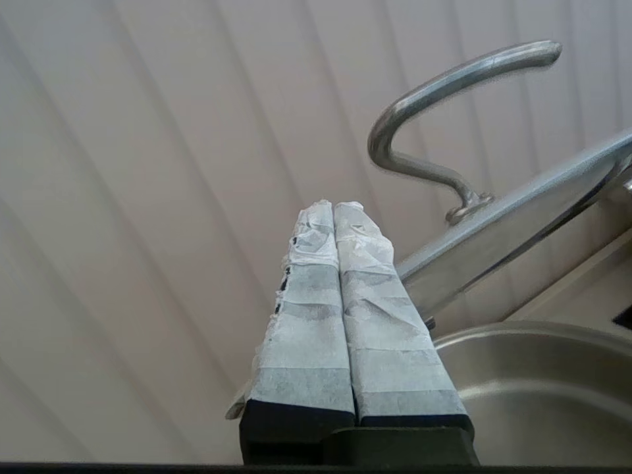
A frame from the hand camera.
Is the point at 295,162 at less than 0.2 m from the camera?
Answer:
Nope
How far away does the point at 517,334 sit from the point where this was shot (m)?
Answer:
The camera is 0.438 m from the point at 517,334.
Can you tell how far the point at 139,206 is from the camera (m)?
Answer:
Maybe 0.354 m.
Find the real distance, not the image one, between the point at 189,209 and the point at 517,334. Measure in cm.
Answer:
About 34.3 cm apart.
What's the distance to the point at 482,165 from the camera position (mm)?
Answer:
The depth is 501 mm.
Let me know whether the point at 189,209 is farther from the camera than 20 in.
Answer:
Nope
